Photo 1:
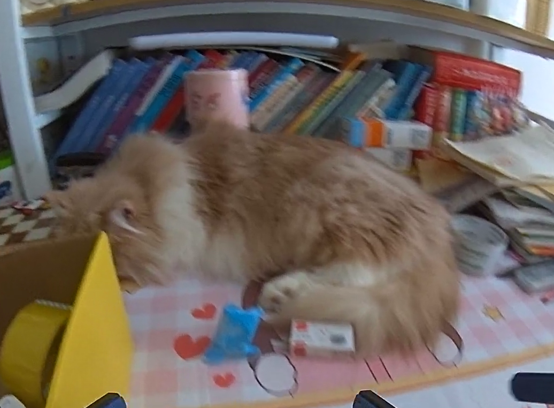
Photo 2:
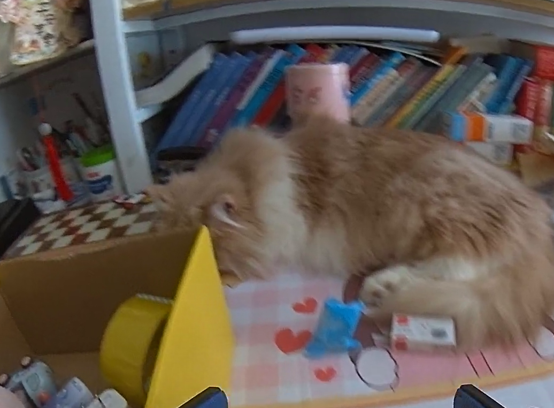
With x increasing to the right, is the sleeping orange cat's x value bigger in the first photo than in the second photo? no
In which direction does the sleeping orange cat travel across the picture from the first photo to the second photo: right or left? right
